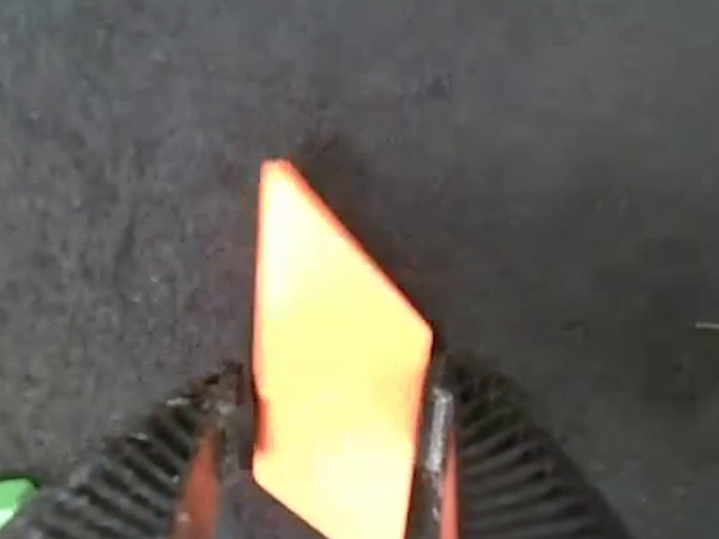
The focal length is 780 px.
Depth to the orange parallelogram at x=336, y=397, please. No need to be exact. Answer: 12cm
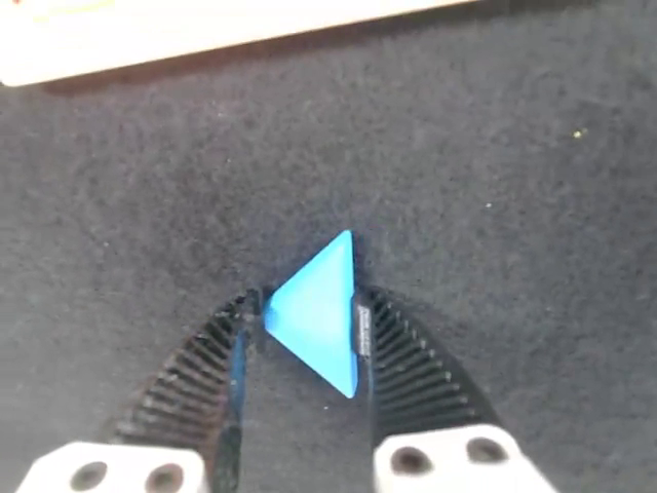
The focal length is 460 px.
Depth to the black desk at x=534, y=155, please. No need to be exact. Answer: 10cm
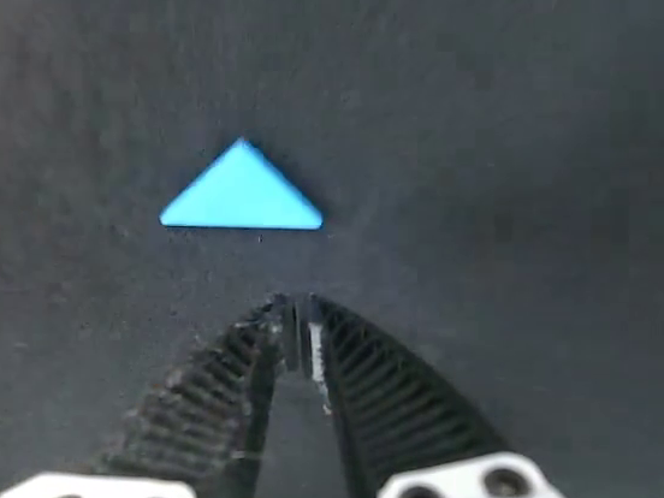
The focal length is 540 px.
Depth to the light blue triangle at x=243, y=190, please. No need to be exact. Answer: 16cm
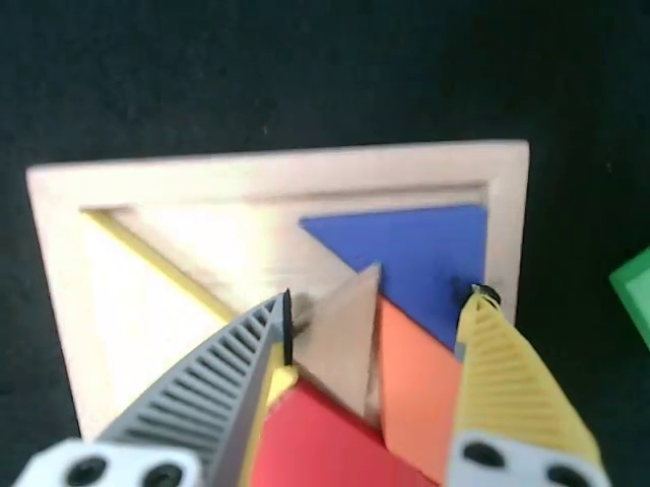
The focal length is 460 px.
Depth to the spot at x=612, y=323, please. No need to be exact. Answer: 13cm
